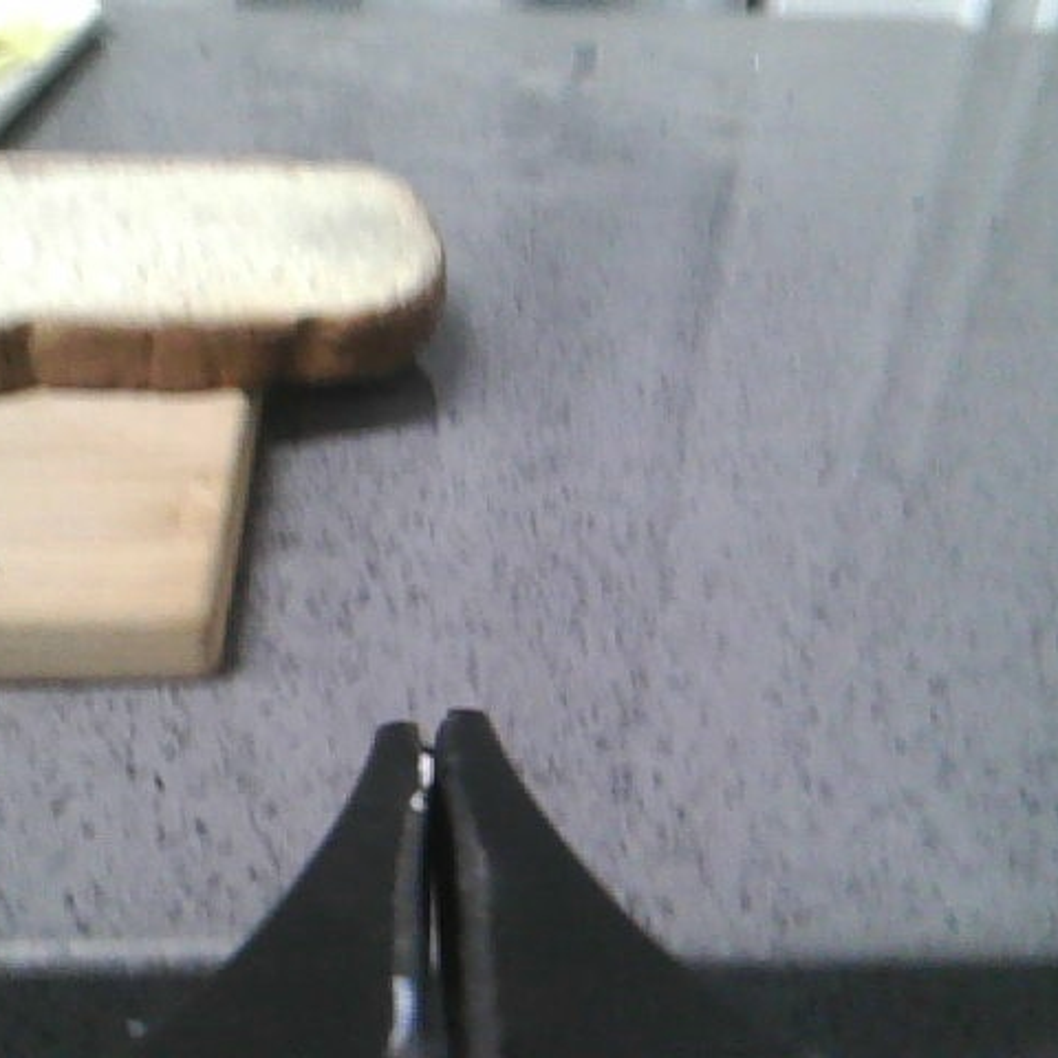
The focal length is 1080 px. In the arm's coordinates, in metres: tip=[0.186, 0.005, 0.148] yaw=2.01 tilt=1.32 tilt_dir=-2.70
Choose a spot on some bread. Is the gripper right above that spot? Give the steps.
Bread: pixel (49, 274)
Spot straight below the gripper: (453, 1048)
Gap right in the picture ≈ -0.094 m
Gap up in the picture ≈ 0.168 m
Picture right, in the arm's axes = (cos(yaw), sin(yaw)) = (cos(2.01), sin(2.01)) = (-0.425, 0.905)
Picture up, in the arm's axes = (-sin(yaw), cos(yaw)) = (-0.905, -0.425)
Move = gap right × picture right + gap up × picture up = -0.094 × (-0.425, 0.905) + 0.168 × (-0.905, -0.425) = (-0.112, -0.156) m
New position = tip + move = (0.186, 0.005) + (-0.112, -0.156) = (0.074, -0.151) m
Distance to move = √((-0.112)² + (-0.156)²) = 0.192 m
Lined up (within 0.02 m)? 0.192 ≥ 0.02, so no
